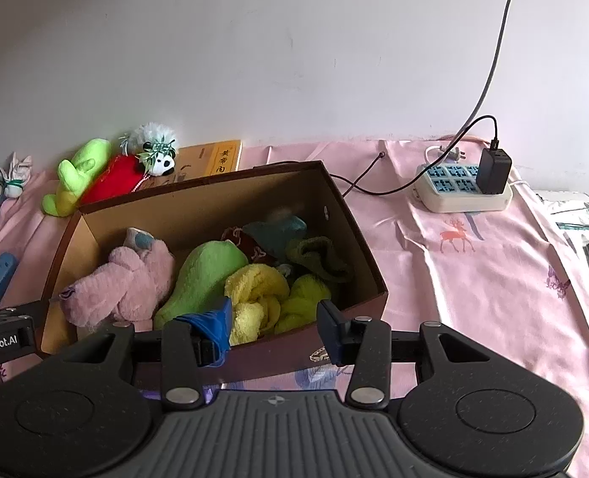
* **lens-to-point at (354, 31) distance:** 46 centimetres
* **measured distance the point at (471, 231) to the point at (64, 306):** 50 centimetres
* **depth reading for the point at (475, 318):** 32 centimetres
* **the point at (258, 150) vs the point at (64, 306) closest:** the point at (64, 306)
* **the point at (322, 192) camera range:** 38 centimetres
